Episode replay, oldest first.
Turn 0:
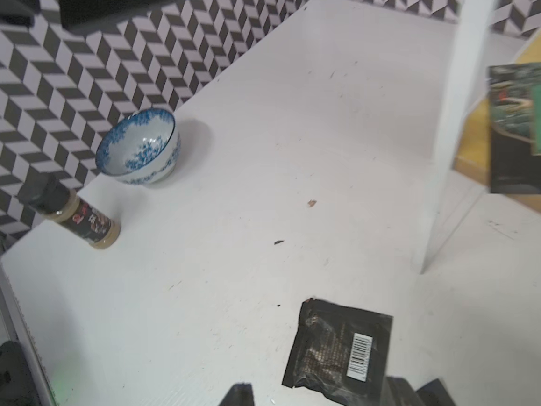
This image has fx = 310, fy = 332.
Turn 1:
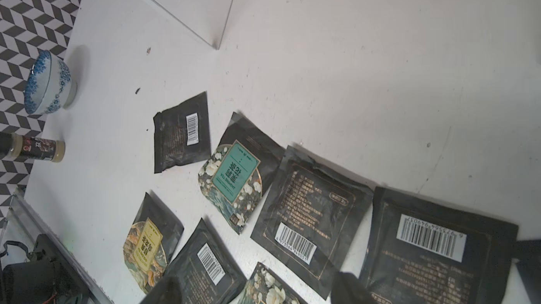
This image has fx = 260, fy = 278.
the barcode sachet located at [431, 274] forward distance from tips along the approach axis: 4.6cm
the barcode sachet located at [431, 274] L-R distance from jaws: 11.7cm right
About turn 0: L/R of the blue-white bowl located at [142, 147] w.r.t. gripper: left
